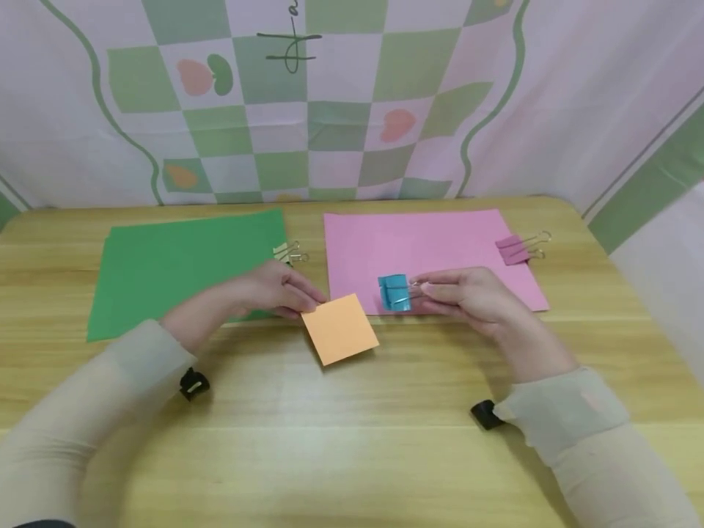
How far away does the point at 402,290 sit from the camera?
17.93 inches

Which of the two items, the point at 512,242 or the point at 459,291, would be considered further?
the point at 512,242

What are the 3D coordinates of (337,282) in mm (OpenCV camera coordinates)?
(-23, 32, 527)

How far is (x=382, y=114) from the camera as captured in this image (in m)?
0.482

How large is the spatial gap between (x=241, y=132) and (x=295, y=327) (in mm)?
321

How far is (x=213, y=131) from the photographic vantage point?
48.1 centimetres

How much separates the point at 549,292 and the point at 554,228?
13.3 cm

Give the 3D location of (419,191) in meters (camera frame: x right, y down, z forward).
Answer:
(0.117, -0.144, 0.657)

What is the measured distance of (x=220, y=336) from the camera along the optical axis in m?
0.456

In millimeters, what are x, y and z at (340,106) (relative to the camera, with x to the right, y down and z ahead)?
(-17, -232, 469)

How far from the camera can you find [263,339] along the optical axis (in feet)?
1.513

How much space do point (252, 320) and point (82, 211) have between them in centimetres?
41.4

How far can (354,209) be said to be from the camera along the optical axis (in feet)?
2.074

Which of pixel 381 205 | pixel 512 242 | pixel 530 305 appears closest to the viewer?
pixel 530 305

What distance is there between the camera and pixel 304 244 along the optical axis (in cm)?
57.0

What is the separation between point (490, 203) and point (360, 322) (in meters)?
0.371

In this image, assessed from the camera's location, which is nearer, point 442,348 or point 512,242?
point 442,348

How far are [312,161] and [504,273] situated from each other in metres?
0.353

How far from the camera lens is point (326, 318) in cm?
43.4

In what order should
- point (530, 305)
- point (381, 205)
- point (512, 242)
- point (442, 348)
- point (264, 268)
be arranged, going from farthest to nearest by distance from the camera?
point (381, 205)
point (512, 242)
point (530, 305)
point (442, 348)
point (264, 268)

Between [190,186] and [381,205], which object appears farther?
[381,205]

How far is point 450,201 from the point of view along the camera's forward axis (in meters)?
0.664

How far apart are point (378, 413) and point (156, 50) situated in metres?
0.530
